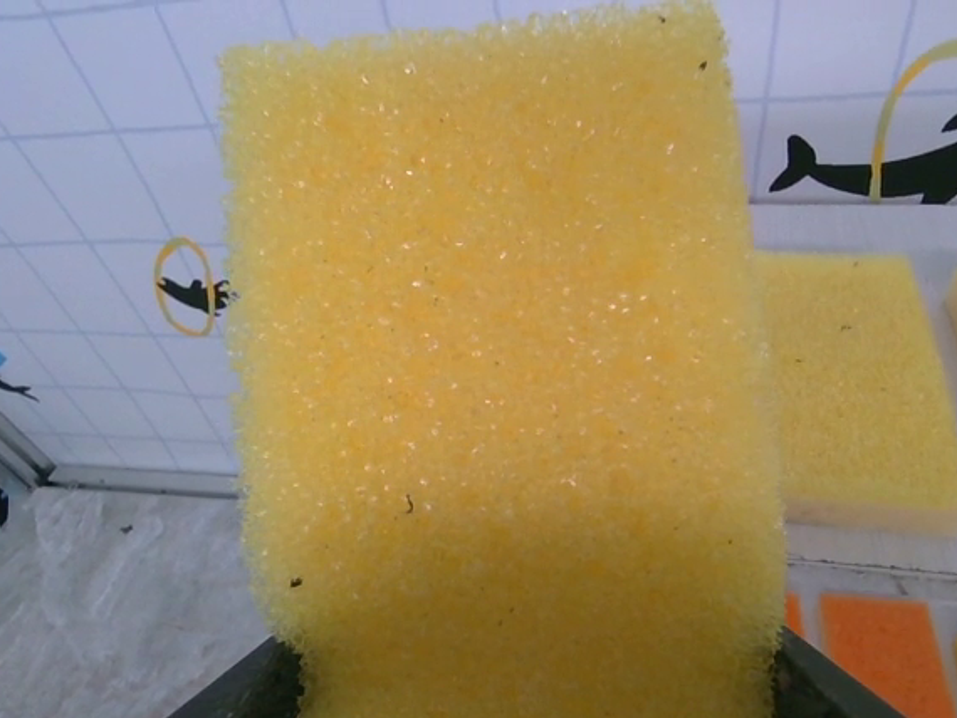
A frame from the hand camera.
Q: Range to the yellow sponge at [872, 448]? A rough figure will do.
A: Around 196 millimetres
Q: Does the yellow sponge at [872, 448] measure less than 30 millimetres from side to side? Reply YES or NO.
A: NO
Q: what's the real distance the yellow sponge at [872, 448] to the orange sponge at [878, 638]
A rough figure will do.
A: Around 305 millimetres
